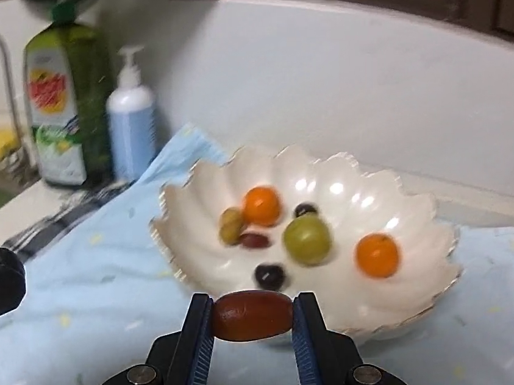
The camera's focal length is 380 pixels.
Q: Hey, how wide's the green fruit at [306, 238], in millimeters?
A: 45
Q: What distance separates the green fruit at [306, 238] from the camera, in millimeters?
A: 352
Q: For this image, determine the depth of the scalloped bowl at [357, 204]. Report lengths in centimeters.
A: 43.0
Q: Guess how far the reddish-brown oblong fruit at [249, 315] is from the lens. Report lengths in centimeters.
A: 11.7
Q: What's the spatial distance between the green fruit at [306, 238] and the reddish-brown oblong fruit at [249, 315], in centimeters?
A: 24.1
